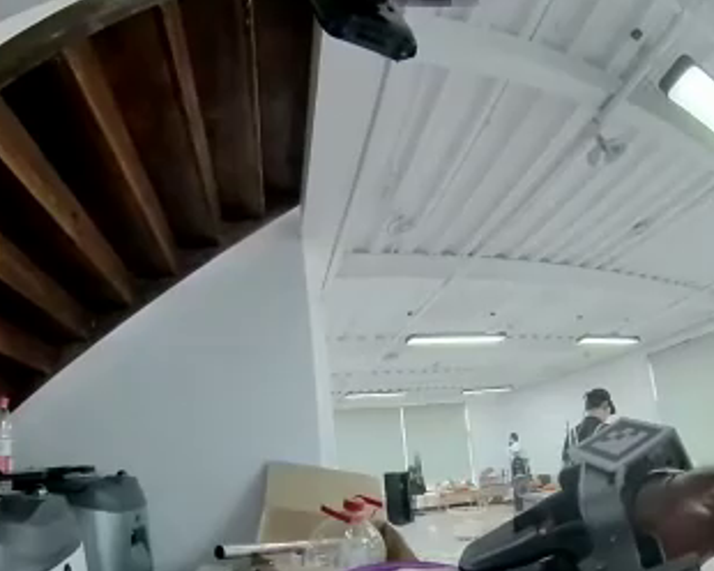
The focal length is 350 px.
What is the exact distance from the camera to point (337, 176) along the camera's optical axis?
1682mm

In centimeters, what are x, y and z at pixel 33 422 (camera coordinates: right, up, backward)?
(-154.5, -56.9, -111.1)

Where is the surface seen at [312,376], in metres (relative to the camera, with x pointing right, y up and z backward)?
(-0.211, -0.441, -1.678)

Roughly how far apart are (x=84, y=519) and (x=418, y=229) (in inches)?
99.48

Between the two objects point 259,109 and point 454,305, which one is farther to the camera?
point 454,305

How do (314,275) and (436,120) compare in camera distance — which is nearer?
(436,120)

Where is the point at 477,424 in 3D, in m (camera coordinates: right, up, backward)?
(1.915, -1.976, -5.083)

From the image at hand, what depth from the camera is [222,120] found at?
1.300 meters

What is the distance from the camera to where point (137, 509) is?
886 millimetres

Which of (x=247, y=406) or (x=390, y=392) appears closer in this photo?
(x=247, y=406)

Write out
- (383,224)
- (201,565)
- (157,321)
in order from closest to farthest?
(201,565), (157,321), (383,224)

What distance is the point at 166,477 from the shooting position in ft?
4.016

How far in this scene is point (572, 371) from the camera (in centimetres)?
538.9

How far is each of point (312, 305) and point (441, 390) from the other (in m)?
3.686

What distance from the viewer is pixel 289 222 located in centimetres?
202.5

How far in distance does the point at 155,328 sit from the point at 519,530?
1700 mm

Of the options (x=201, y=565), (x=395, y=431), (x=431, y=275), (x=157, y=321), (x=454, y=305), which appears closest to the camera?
(x=201, y=565)

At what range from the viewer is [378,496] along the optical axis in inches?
54.95

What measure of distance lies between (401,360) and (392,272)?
2.058 metres

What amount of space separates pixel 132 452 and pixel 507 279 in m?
3.049

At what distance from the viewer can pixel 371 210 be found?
2.344 meters

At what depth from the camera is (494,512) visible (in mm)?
4821

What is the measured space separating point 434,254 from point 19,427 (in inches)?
118.75
